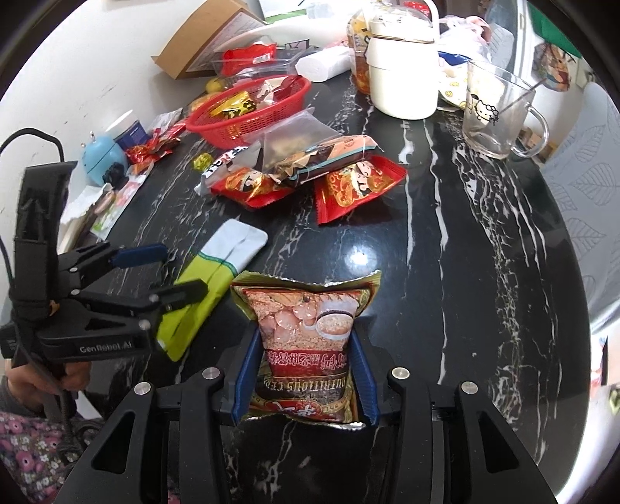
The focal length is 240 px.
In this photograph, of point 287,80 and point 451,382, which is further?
point 287,80

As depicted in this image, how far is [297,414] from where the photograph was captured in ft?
0.314

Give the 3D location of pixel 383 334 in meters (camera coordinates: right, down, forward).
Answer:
(0.050, 0.045, 0.143)

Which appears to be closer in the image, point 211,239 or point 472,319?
point 472,319

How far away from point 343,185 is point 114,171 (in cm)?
40.9

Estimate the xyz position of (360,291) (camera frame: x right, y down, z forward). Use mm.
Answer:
(27, 13, 113)

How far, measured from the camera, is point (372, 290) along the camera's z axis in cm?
11.9

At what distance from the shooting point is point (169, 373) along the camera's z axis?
0.154 metres

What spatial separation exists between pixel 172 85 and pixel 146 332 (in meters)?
0.700

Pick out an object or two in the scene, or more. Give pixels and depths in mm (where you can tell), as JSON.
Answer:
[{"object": "cardboard box", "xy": [209, 43]}, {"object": "blue gadget", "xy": [103, 155]}, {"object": "cereal packet", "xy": [306, 333], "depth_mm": 102}]

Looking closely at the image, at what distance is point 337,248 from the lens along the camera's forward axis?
18.1 centimetres

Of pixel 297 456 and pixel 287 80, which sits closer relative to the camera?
pixel 297 456

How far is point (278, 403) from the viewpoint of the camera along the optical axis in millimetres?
97

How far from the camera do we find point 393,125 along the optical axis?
25.7 cm

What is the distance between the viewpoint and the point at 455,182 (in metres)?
0.193

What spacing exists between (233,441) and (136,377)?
108mm

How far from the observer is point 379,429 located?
0.113m

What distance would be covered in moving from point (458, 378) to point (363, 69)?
40.7 cm
